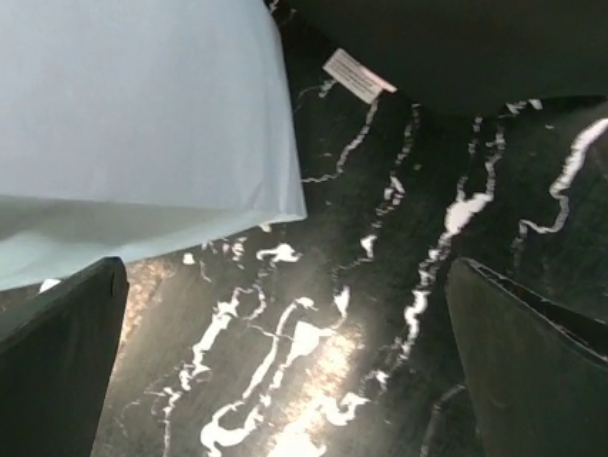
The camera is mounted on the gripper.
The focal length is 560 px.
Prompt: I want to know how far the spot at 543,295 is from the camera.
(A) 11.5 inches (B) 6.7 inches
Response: A

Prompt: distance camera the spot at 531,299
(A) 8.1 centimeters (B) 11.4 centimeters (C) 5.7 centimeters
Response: B

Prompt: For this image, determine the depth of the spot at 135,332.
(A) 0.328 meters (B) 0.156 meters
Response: A

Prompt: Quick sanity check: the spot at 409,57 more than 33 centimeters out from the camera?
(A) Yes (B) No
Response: B

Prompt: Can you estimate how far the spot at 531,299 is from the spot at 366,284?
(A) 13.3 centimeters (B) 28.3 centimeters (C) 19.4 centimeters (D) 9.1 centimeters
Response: C

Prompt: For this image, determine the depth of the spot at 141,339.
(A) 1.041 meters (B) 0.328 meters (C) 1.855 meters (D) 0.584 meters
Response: B

